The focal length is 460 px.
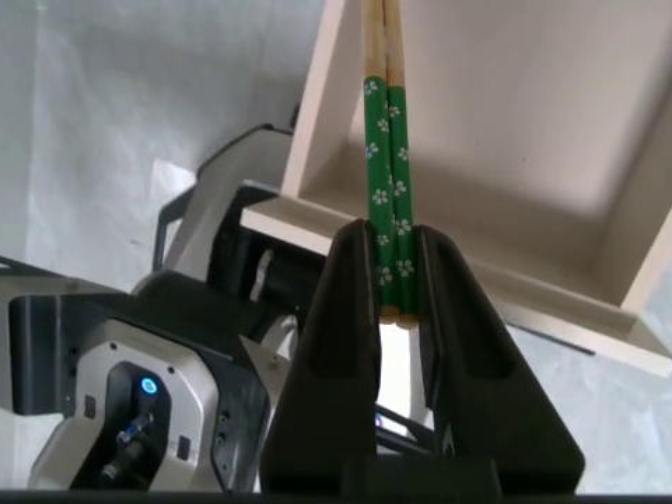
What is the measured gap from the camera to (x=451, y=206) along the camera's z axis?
0.538 meters

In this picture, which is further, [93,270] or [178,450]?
[93,270]

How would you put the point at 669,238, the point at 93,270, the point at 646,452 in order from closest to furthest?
the point at 669,238 < the point at 646,452 < the point at 93,270

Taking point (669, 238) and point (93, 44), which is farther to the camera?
point (93, 44)

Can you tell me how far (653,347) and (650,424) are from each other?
0.638m

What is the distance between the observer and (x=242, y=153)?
74.0cm

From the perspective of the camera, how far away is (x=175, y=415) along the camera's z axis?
0.395 metres

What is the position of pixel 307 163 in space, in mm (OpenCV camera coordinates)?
(-28, -88, 457)

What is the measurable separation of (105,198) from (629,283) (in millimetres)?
1157

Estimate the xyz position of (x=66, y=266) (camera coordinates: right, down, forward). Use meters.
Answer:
(-0.744, 0.041, 1.303)

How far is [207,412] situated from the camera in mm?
389

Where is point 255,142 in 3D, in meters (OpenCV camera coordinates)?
(-0.127, -0.175, 0.737)

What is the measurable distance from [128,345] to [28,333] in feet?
0.312

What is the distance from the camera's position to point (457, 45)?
1.662 feet

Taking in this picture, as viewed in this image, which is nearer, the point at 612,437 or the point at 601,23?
the point at 601,23

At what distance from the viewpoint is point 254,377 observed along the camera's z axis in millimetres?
383

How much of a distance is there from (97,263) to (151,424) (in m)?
0.984

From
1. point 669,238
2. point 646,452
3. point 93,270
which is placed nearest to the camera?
point 669,238

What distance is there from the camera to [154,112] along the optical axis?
1.045m

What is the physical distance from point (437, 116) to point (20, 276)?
0.457m

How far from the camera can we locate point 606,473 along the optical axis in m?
0.908

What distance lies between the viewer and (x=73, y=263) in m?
1.291

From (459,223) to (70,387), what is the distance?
1.433ft
